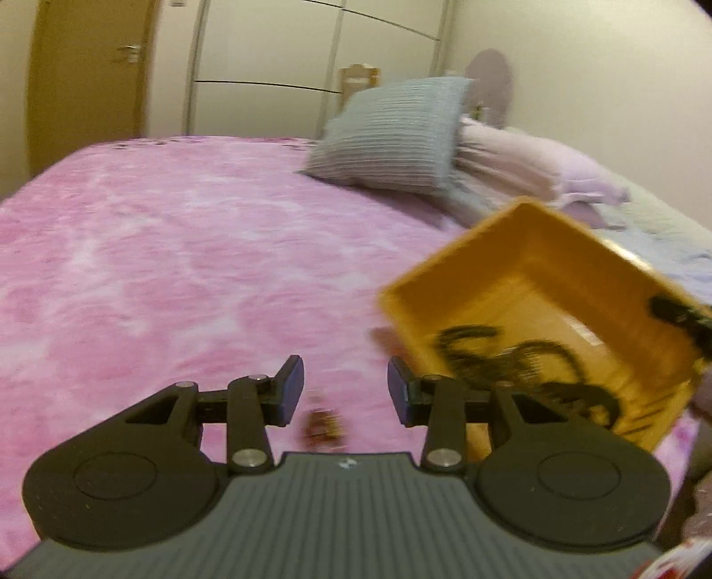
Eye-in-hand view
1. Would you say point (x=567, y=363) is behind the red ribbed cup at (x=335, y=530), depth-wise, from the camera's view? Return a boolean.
red ribbed cup not found
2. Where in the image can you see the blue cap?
not in this picture
3. Where in the image do you see the box, and how far from the camera (in centimeters)?
(x=556, y=311), 28.6 cm
